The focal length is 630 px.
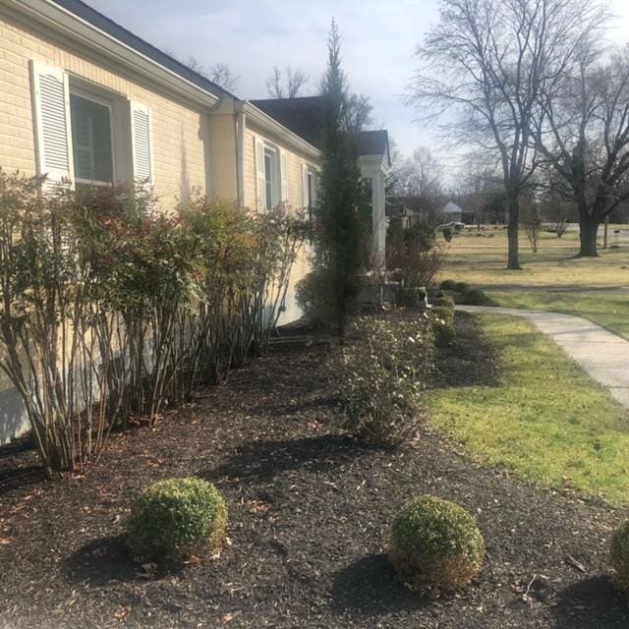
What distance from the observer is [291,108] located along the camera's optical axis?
18312mm

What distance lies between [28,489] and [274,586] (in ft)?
6.26

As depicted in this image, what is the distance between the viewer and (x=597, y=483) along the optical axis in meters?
4.11

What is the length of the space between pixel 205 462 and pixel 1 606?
1722 mm

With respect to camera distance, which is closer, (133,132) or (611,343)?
(133,132)

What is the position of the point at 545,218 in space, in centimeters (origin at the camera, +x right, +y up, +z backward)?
(2551, 1056, -6900)

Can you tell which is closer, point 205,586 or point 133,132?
point 205,586

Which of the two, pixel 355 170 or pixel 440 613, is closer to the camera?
pixel 440 613

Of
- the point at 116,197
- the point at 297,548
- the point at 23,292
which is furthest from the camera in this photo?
the point at 116,197

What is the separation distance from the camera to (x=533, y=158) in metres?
30.4

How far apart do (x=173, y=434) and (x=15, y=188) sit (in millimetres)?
2220

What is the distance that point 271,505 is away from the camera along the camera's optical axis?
3.59m

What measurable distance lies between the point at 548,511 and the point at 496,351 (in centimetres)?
527

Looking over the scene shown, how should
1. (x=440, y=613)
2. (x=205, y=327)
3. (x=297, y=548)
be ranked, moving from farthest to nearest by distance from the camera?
(x=205, y=327)
(x=297, y=548)
(x=440, y=613)

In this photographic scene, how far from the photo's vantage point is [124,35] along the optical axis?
7465 millimetres

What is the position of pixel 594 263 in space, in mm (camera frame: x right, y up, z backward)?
(13355, 2418, -29906)

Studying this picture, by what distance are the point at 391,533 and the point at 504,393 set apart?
3.77m

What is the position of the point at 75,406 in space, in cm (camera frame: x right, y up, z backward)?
(-170, -65, -444)

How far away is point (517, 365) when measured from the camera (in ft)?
25.7

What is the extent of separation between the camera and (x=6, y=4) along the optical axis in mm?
4652

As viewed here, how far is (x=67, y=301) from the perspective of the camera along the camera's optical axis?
3.93m

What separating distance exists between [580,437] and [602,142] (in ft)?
109

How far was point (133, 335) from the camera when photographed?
500 centimetres
